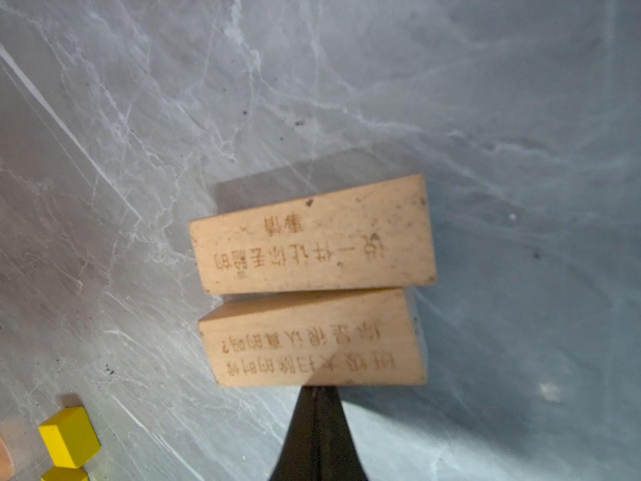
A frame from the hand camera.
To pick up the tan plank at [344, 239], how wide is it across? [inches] about 0.9 inches
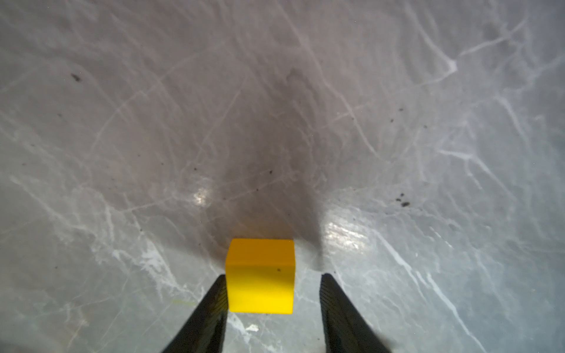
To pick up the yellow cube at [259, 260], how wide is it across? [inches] about 1.2 inches
